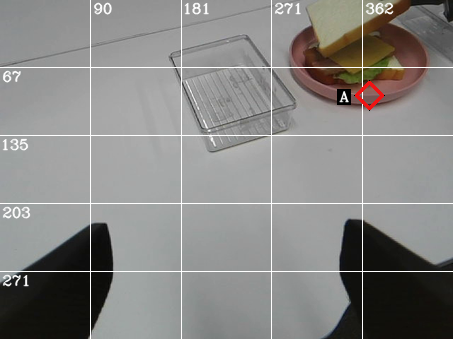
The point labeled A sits 44.1 cm from the gripper's fingertips.
